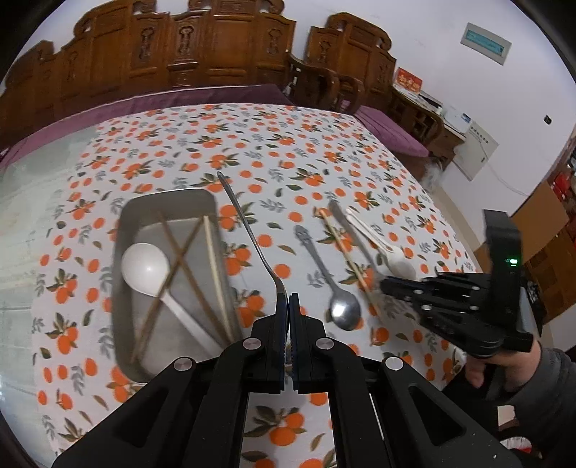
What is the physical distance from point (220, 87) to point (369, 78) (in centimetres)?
100.2

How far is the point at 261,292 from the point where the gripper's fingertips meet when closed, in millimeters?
128

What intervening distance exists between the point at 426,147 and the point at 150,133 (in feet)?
4.616

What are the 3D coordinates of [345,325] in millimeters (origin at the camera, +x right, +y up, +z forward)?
(71, -98, 252)

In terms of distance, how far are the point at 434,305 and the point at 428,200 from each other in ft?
1.416

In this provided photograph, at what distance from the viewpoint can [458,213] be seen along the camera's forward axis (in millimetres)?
1408

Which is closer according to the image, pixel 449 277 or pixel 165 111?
pixel 449 277

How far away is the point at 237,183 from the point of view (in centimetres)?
34.6

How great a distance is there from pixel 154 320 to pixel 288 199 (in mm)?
261

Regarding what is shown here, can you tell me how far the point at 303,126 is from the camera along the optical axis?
530mm

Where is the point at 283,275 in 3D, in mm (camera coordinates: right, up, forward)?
(-5, -37, 272)

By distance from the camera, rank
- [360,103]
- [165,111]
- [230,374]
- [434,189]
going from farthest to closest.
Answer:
[434,189]
[360,103]
[165,111]
[230,374]

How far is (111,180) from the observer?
0.952 ft

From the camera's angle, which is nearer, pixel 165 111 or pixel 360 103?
pixel 165 111

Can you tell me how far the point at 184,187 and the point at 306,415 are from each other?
0.353 metres

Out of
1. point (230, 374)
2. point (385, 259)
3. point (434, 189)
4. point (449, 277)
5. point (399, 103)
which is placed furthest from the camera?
point (434, 189)

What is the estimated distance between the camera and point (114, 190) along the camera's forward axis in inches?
11.05

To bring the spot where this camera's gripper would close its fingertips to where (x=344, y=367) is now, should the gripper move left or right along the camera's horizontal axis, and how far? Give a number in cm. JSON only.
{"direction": "right", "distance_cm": 2.0}

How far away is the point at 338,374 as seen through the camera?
2.43 inches

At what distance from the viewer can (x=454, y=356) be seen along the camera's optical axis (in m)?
0.251

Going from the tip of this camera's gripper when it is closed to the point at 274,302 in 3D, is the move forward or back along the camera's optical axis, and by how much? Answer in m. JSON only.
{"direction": "forward", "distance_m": 0.119}

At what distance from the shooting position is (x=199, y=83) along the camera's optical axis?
2.870 ft

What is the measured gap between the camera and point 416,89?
1215 millimetres

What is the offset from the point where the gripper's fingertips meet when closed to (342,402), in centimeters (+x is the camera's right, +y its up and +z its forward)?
(1.6, -1.0, -8.1)

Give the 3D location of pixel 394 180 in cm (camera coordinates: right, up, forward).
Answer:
(26.2, 15.9, 48.4)

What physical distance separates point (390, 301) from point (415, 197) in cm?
32.0

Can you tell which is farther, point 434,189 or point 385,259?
point 434,189
